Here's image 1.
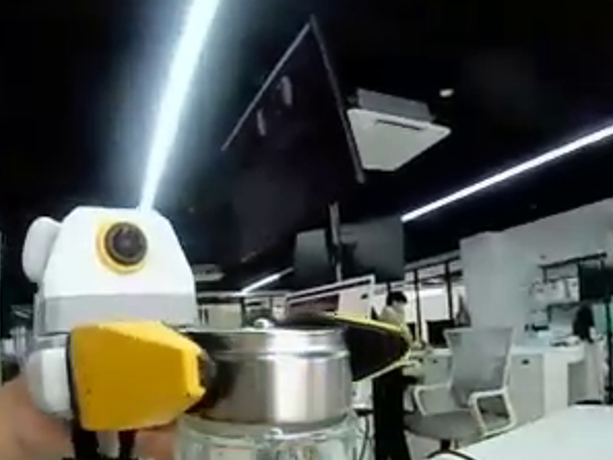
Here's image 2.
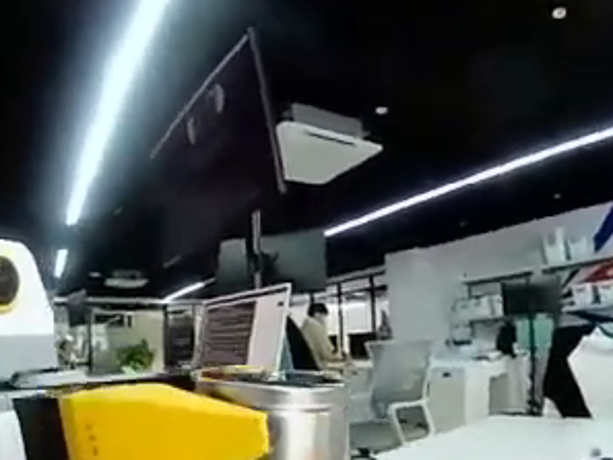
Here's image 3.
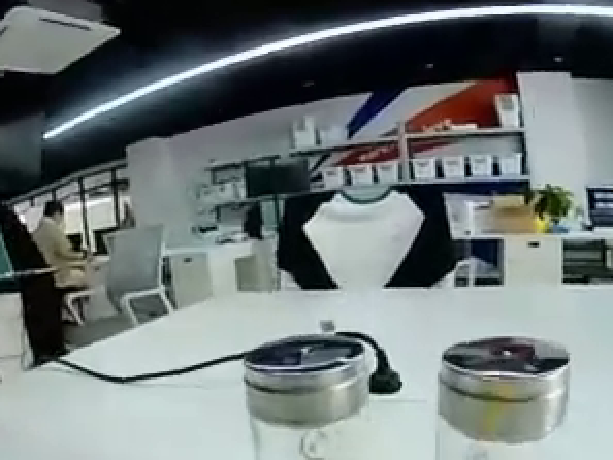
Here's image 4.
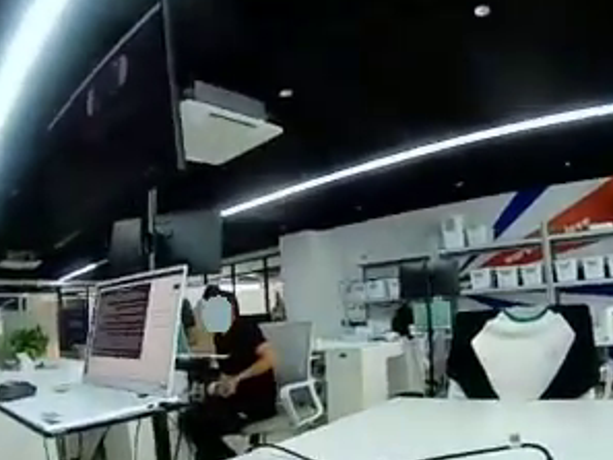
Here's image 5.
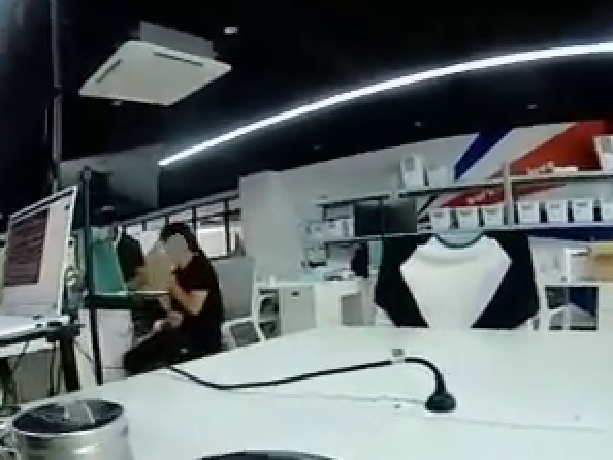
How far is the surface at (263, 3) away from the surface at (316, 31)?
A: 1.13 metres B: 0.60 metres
B: 0.60 metres
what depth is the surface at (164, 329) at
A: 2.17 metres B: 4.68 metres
A: 2.17 metres
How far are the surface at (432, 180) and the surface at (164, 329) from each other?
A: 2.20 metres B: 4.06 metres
B: 4.06 metres
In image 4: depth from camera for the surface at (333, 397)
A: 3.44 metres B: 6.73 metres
A: 3.44 metres
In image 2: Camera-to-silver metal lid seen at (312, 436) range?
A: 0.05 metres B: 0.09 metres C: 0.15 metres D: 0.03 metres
B: 0.09 metres
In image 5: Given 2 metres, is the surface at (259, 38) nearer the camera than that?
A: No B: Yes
A: No
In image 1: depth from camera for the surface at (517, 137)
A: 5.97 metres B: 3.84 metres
B: 3.84 metres
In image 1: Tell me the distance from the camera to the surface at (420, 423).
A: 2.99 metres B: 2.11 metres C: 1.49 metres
B: 2.11 metres
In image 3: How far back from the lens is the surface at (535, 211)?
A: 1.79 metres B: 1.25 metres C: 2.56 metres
C: 2.56 metres
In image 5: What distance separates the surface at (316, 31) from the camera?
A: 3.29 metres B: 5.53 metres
A: 3.29 metres
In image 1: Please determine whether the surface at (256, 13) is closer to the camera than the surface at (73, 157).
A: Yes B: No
A: Yes
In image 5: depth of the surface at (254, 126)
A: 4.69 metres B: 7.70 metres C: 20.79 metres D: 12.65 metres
A: 4.69 metres
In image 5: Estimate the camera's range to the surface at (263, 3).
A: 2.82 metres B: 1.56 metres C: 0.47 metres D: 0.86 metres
A: 2.82 metres
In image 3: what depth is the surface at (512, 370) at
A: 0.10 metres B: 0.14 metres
B: 0.14 metres
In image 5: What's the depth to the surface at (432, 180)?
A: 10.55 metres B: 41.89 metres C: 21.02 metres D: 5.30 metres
D: 5.30 metres
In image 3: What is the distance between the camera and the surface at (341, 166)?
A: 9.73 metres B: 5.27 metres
B: 5.27 metres
